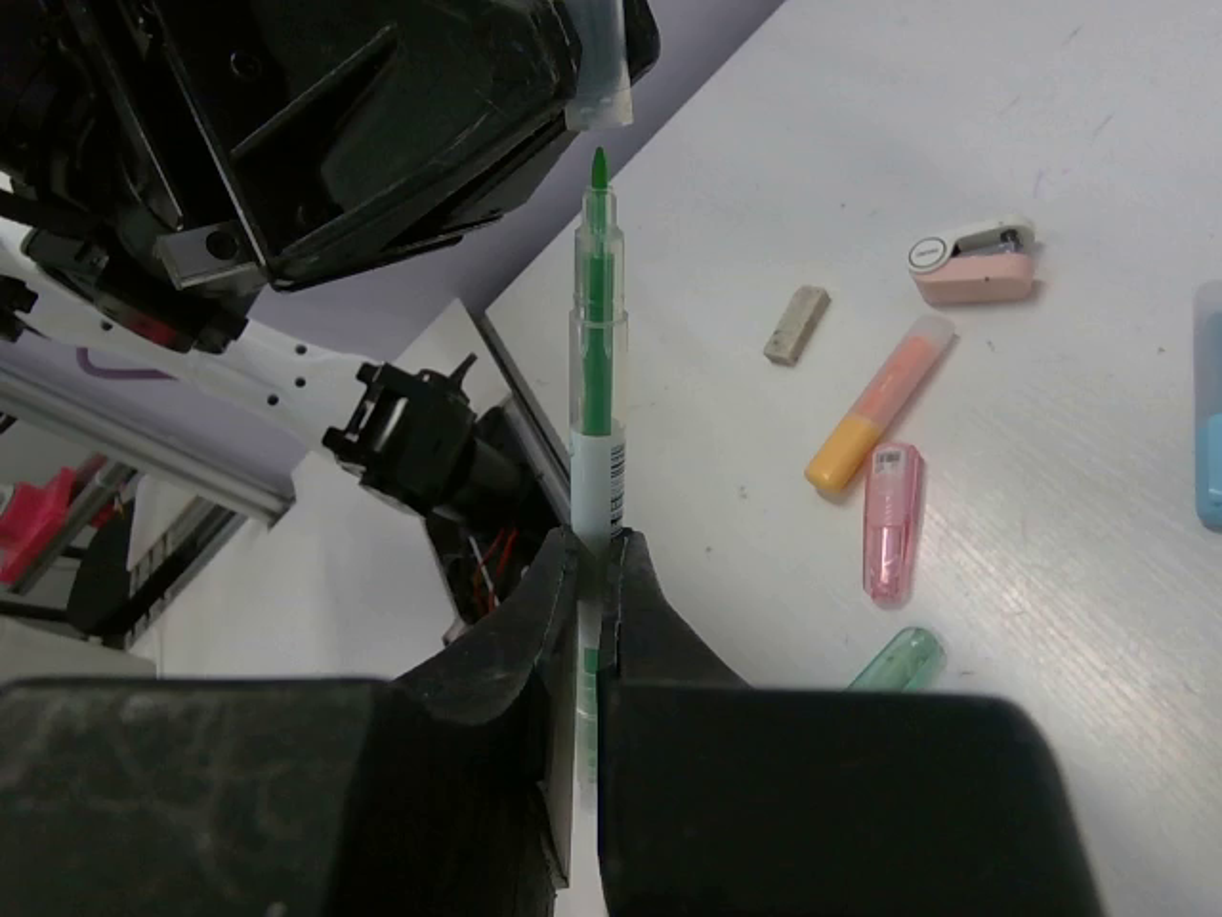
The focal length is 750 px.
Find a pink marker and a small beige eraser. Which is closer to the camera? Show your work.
Pink marker: at (892, 478), depth ≈ 38.7 cm
Small beige eraser: at (812, 300), depth ≈ 48.3 cm
Depths: 38.7 < 48.3
Closer: pink marker
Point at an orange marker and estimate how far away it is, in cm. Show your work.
Location: (930, 333)
Opposite edges: (817, 488), (942, 317)
Apparent size = sqrt((942 - 817)^2 + (488 - 317)^2) = 212 px
Actual size ≈ 12.1 cm
Distance = focal length * actual size / apparent size = 750 * 12.1 / 212 = 42.8 cm
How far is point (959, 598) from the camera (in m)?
0.352
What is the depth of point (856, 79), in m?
0.576
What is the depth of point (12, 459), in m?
1.273
